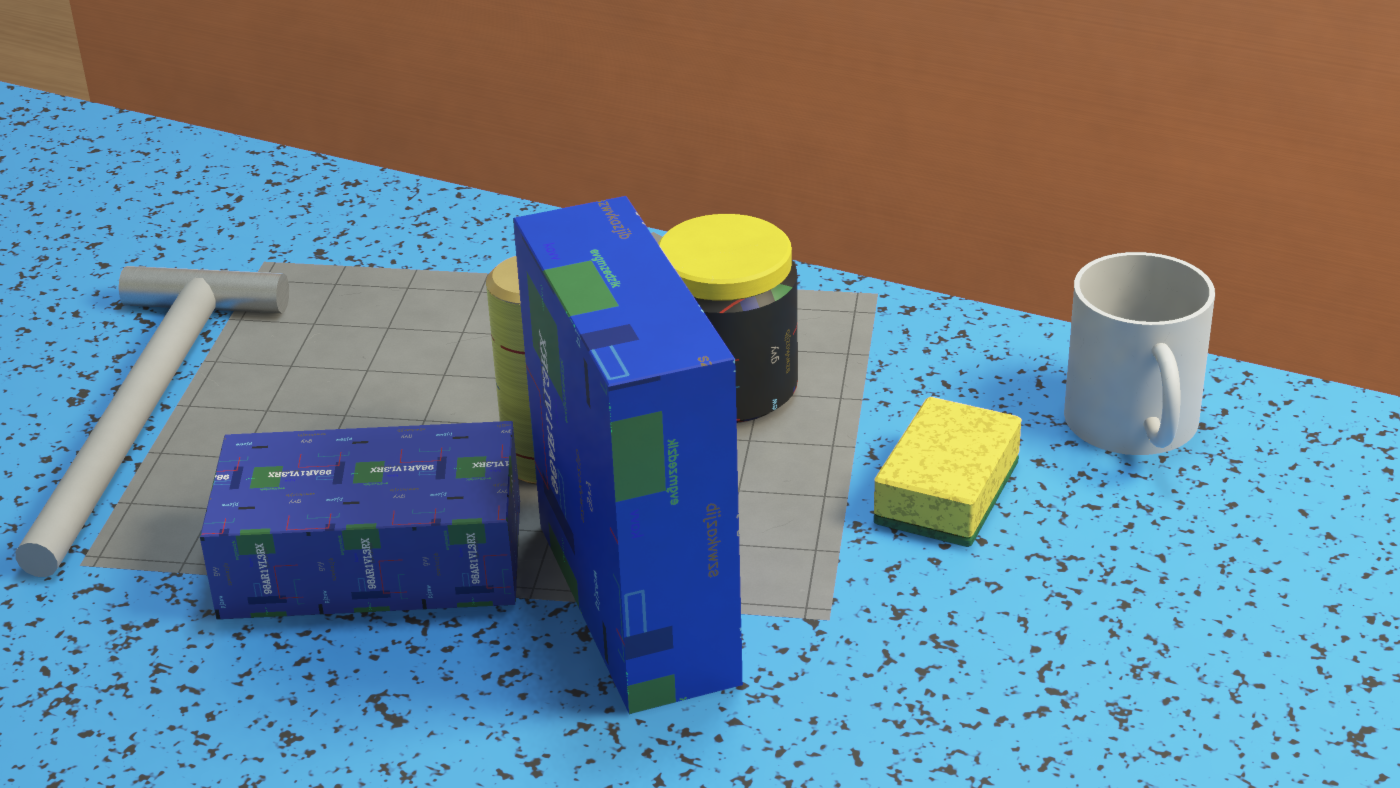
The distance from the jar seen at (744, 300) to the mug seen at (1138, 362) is 23 centimetres.
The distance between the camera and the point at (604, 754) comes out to 109 centimetres.
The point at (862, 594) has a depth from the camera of 119 centimetres.
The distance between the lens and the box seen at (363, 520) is 116 centimetres.
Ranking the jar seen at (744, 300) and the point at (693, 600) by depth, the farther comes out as the jar seen at (744, 300).
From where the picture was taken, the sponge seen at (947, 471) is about 123 centimetres away.
